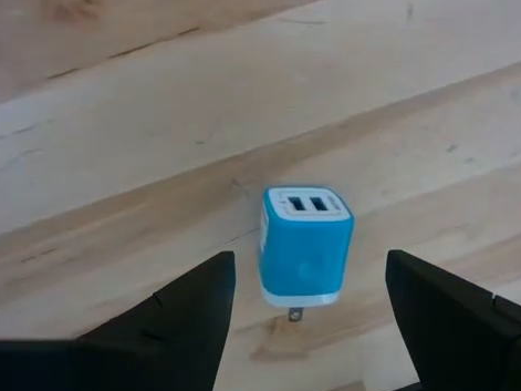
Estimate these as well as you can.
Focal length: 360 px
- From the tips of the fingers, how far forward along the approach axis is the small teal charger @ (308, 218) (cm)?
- About 1.4 cm along the axis.
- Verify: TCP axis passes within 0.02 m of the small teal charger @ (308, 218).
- Yes.
